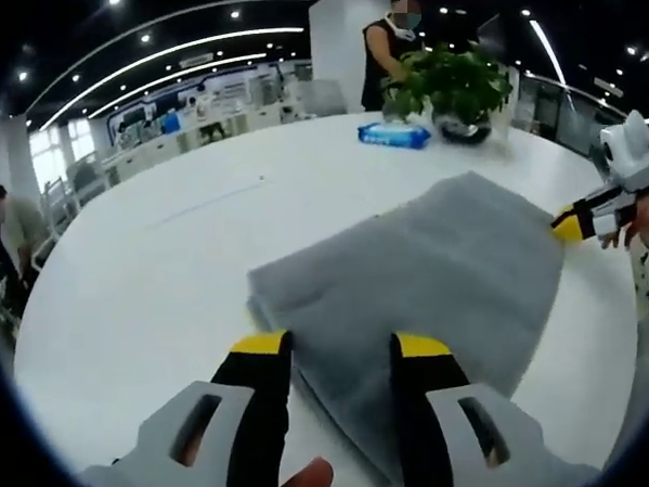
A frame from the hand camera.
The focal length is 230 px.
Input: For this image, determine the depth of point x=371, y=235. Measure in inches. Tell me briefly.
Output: Looks like 8 inches.
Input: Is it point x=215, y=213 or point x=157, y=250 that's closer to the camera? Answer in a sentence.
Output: The closer one is point x=157, y=250.
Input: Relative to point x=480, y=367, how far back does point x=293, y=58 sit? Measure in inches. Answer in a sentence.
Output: Depth difference is 162 inches.
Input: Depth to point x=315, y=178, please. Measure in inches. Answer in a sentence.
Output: It's about 14 inches away.
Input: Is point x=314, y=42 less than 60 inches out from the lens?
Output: no
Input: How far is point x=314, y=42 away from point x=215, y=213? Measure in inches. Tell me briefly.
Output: Somewhere around 165 inches.
